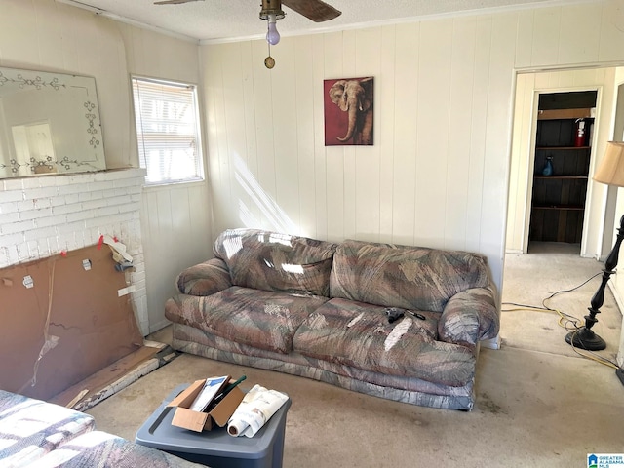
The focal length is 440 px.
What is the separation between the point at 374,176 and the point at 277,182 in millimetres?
880

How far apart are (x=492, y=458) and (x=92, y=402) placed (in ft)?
7.35

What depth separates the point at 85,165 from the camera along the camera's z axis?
9.59 feet

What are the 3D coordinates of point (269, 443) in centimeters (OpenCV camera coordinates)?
(-16, 80, 170)

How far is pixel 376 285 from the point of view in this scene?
3148 mm

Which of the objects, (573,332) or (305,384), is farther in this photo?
(573,332)

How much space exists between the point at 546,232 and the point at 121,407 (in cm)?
605

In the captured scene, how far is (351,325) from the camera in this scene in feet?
9.13

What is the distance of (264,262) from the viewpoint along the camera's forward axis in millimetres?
3516

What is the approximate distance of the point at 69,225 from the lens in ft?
9.11

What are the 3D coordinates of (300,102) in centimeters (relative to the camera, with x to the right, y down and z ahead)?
(-9, -108, 365)

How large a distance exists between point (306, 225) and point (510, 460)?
89.9 inches

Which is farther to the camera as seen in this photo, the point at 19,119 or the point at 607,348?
the point at 607,348

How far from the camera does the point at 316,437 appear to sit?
2348mm

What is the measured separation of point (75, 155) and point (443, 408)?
9.01ft

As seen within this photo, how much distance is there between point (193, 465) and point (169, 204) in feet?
8.50

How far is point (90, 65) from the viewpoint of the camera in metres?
2.98

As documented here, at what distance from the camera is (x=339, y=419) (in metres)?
2.49

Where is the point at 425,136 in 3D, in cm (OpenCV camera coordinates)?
(84, -73, 329)

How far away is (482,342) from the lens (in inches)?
131

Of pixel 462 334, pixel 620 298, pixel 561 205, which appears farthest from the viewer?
pixel 561 205

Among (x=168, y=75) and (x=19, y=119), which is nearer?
(x=19, y=119)

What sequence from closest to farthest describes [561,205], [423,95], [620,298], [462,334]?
[462,334] < [423,95] < [620,298] < [561,205]
